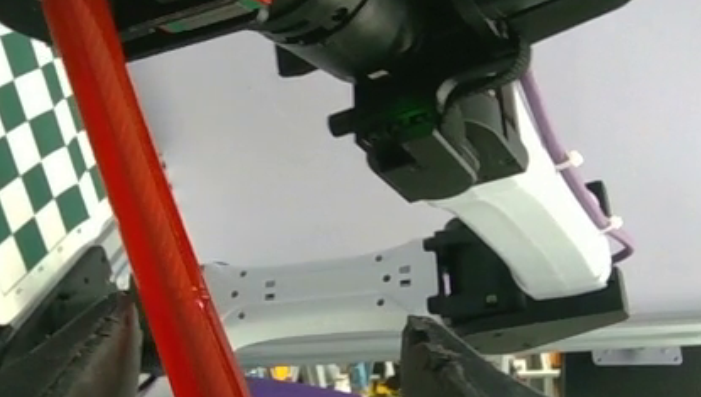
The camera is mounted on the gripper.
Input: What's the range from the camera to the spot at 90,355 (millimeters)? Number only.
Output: 103
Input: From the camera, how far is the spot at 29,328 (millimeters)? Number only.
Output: 579
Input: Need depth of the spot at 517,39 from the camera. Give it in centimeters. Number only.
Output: 26.6
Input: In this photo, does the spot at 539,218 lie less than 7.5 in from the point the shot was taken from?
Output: no
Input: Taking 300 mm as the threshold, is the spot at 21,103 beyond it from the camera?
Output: yes
